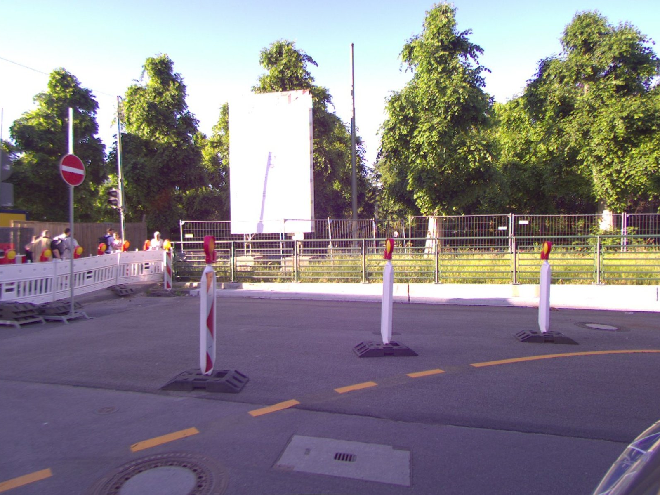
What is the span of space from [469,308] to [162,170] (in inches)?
648

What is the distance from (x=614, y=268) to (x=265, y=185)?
10.7 metres

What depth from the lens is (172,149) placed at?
62.1 feet

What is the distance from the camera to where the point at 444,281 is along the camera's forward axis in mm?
11269

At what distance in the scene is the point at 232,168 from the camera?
48.4ft

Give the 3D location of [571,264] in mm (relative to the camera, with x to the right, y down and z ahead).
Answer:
(6689, 459, 11654)

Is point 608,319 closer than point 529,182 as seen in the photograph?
Yes

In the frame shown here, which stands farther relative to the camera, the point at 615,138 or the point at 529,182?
the point at 529,182

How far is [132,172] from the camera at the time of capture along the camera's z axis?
1817 centimetres

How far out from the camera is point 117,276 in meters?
11.5

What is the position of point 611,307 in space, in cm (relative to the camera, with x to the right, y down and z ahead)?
(644, 134, 970)

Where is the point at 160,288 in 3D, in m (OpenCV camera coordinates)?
(-5.04, 1.16, 11.99)

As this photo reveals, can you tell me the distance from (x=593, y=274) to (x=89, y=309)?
12.2 metres

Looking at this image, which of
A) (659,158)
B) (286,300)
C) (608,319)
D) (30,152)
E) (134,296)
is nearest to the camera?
(608,319)

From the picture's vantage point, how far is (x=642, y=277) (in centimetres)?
1111

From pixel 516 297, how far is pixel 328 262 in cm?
546

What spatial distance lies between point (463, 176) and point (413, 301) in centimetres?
925

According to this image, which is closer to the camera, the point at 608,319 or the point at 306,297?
the point at 608,319

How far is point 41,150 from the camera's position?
22371mm

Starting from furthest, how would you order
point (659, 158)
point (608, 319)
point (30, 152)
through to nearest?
point (30, 152) > point (659, 158) > point (608, 319)

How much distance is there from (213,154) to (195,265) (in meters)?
15.3

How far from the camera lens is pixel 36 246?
35.9 ft

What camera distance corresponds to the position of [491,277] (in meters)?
11.5
